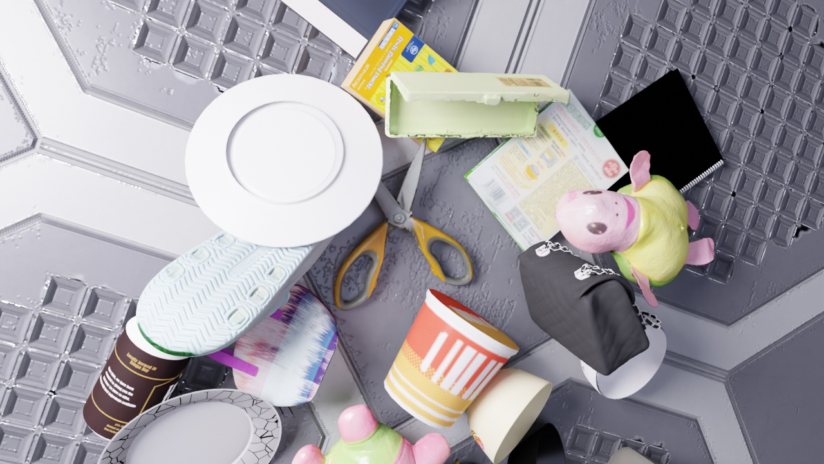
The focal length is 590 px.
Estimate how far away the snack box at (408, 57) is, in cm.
67.6
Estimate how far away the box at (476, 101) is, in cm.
65.4
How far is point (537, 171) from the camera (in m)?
0.727
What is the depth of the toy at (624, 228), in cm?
72.9
